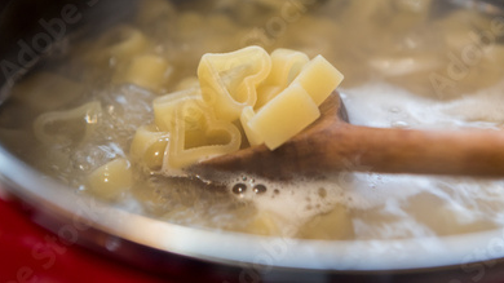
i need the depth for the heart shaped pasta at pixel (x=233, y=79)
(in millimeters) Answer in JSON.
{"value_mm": 274}

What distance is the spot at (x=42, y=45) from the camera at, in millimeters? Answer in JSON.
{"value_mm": 319}

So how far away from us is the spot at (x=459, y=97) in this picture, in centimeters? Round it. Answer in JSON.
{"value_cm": 31}

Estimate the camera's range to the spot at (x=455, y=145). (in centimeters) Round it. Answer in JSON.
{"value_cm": 25}

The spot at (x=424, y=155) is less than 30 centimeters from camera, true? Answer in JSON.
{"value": true}

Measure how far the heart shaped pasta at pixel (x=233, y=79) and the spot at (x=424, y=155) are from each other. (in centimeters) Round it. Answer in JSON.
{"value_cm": 6}

